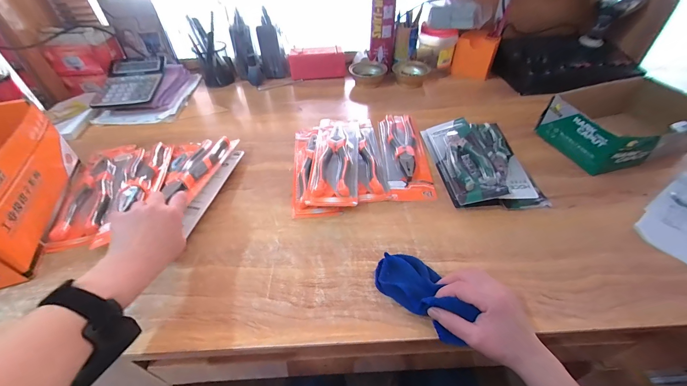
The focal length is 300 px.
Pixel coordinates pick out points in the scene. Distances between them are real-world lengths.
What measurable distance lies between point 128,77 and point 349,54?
0.593 m

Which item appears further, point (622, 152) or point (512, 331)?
point (622, 152)

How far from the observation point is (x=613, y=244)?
0.448 m

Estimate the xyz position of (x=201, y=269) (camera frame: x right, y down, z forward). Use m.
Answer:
(-0.199, 0.108, 0.424)

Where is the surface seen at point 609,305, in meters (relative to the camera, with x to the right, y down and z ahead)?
(0.335, 0.142, 0.381)

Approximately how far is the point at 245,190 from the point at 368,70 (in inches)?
20.95

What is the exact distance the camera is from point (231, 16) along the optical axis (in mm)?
799

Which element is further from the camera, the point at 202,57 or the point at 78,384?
the point at 202,57

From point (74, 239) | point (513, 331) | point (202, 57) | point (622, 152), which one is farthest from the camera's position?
point (202, 57)

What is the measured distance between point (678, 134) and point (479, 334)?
56.6cm

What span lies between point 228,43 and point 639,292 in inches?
38.63

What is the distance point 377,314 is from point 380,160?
0.308 meters

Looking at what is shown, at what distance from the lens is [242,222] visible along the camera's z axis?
485mm

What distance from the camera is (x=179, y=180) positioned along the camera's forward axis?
0.480m

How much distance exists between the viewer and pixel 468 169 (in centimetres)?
50.7

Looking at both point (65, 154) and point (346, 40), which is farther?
point (346, 40)

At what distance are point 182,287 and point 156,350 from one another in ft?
0.255

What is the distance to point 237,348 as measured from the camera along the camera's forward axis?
1.152 ft

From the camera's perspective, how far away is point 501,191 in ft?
1.569

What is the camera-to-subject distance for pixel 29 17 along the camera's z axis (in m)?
0.710

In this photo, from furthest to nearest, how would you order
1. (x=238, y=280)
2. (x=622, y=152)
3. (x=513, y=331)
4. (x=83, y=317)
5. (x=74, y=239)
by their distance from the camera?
1. (x=622, y=152)
2. (x=74, y=239)
3. (x=238, y=280)
4. (x=513, y=331)
5. (x=83, y=317)

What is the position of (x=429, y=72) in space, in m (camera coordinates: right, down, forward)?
(0.239, -0.332, 0.835)

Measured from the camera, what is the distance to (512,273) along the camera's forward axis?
0.416m
